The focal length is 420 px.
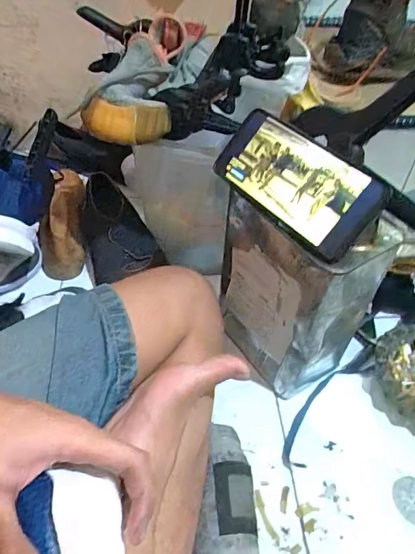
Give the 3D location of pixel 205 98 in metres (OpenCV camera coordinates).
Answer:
(-0.002, -0.204, 0.474)

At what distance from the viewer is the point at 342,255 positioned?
1.201 ft

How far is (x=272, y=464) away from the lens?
0.47 m

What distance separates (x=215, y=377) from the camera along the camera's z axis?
1.185 feet

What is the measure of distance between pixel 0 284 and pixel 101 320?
269mm

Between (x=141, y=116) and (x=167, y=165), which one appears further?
(x=167, y=165)

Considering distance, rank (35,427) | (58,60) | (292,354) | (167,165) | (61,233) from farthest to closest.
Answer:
(58,60), (167,165), (61,233), (292,354), (35,427)

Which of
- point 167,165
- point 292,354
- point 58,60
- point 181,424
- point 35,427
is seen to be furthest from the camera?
point 58,60

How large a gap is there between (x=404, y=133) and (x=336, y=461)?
1.896 feet

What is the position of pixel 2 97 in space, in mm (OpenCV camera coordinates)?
(-394, -344, 799)

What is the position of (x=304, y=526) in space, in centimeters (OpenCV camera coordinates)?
(10.0, 25.8, 43.1)

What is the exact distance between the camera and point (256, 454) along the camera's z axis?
47.4 centimetres

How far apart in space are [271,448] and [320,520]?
3.37 inches

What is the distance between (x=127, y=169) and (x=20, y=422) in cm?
57.0

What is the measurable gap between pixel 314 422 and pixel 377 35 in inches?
25.40

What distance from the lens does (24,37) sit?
0.74m

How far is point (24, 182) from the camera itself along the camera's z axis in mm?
638

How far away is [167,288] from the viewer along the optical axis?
17.85 inches

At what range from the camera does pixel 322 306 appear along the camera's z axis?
0.39 metres

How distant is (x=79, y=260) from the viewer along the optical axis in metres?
0.64

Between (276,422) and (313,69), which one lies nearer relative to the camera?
(276,422)

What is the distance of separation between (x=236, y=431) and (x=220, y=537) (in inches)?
4.74

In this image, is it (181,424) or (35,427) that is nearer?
(35,427)
